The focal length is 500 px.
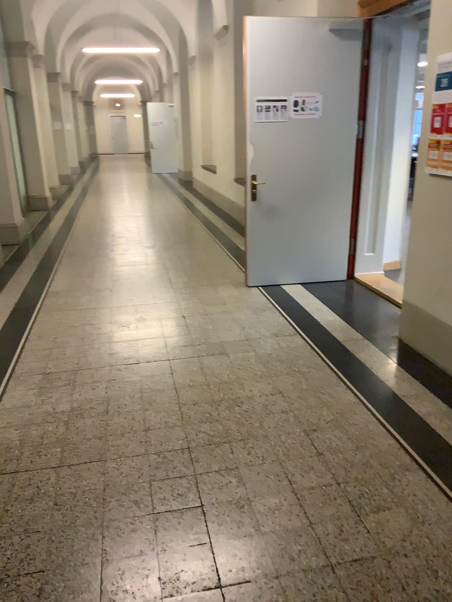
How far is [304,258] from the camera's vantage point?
4.88 m

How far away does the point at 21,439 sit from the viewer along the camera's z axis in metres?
2.53

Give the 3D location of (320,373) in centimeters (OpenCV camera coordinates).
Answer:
(60, 50, 316)

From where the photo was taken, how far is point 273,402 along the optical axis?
2842mm

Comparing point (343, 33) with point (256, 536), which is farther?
point (343, 33)

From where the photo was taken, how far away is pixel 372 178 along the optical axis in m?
4.82

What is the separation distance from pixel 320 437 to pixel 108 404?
3.91 feet

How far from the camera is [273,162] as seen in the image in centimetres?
454

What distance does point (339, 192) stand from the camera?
15.5ft

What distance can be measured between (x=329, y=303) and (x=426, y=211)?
137 centimetres

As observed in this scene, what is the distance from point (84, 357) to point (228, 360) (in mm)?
988

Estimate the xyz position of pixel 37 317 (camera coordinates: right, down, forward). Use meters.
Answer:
(-1.57, 0.19, 4.17)

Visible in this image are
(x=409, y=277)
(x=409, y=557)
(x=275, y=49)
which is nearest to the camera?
(x=409, y=557)

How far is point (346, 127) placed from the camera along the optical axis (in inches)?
179

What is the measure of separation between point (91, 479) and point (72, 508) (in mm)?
176

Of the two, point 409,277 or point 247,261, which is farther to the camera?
point 247,261

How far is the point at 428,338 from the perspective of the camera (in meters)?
3.26

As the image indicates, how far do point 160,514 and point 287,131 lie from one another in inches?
138

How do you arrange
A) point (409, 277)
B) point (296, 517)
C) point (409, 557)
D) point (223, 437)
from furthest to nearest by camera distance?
1. point (409, 277)
2. point (223, 437)
3. point (296, 517)
4. point (409, 557)

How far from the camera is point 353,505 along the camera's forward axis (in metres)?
2.05

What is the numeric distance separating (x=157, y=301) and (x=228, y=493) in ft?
8.45

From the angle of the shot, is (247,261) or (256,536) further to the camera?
(247,261)

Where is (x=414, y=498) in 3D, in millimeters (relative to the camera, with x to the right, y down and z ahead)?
(789, 852, 2082)
